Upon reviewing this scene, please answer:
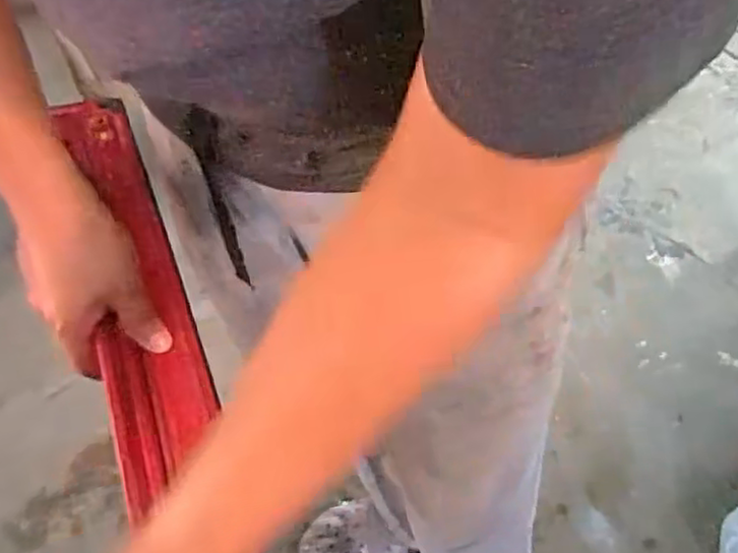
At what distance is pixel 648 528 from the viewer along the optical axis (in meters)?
1.142

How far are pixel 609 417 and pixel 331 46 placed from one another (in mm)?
1135

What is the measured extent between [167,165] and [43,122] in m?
0.118

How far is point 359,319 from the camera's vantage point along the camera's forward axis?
0.324 meters

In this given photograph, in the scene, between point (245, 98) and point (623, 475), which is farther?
point (623, 475)

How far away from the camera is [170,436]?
0.508 meters

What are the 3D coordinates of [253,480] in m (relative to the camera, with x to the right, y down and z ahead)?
(-0.053, 0.099, 0.327)

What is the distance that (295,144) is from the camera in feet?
1.474

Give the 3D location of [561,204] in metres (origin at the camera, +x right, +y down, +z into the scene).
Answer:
(0.080, -0.029, 0.273)

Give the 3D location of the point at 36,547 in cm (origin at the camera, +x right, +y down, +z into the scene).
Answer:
(-60.3, 50.7, 131.0)

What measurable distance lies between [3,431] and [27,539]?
238 millimetres

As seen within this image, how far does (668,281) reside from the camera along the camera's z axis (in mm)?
1417

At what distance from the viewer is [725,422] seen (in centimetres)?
117.1

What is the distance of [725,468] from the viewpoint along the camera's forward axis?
1.114 meters

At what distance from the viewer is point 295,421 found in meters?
0.328

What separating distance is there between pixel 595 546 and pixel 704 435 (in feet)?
0.956

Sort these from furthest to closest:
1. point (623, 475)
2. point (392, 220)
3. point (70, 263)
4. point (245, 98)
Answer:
point (623, 475) > point (70, 263) > point (245, 98) > point (392, 220)

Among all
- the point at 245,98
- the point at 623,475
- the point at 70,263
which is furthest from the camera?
the point at 623,475

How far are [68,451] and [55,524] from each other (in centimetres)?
14.9

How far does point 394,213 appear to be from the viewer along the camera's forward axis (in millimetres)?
315

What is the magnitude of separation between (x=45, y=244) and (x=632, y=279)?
4.004 feet
